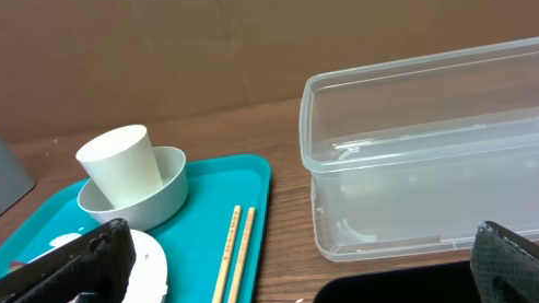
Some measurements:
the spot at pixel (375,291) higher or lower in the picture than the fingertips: lower
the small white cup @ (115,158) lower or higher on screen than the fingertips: higher
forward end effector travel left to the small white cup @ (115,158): 0.24 m
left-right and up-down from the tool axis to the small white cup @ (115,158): left: 0.20 m; down: 0.13 m
